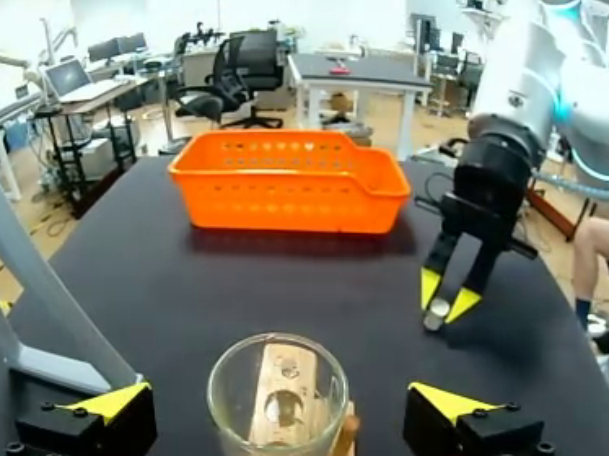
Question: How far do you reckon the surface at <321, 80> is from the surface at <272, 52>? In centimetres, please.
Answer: About 170.7 centimetres apart.

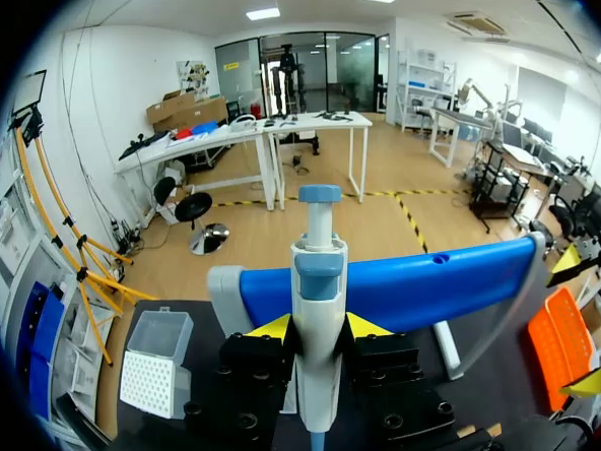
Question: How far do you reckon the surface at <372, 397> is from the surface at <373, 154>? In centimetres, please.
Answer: About 301.3 centimetres apart.

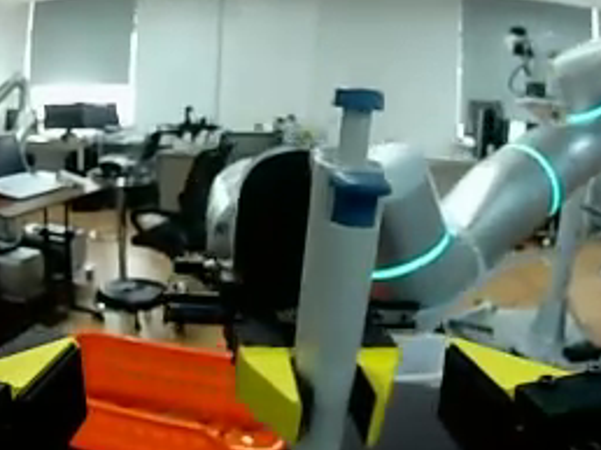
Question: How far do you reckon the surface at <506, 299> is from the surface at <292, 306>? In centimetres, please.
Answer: About 316.4 centimetres apart.

